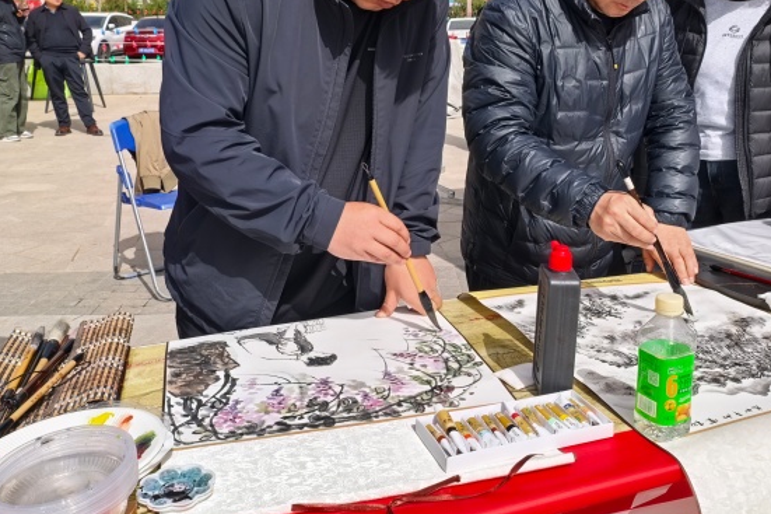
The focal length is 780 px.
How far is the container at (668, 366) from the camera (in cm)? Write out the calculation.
Opposite edges: (670, 292), (661, 442)
Real size ~ 17.2 cm
Size in the image = sqrt((670 - 661)**2 + (442 - 292)**2) = 150 px
Distance = focal length * real size / size in the image = 780 * 17.2 / 150 = 89.4 cm
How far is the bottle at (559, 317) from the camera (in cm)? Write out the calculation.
Opposite edges: (561, 242), (551, 393)
Real size ~ 19.4 cm
Size in the image = sqrt((561 - 551)**2 + (393 - 242)**2) = 151 px
Distance = focal length * real size / size in the image = 780 * 19.4 / 151 = 100.2 cm
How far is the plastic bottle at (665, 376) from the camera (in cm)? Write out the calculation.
Opposite edges: (670, 292), (661, 442)
Real size ~ 17.2 cm
Size in the image = sqrt((670 - 661)**2 + (442 - 292)**2) = 150 px
Distance = focal length * real size / size in the image = 780 * 17.2 / 150 = 89.4 cm
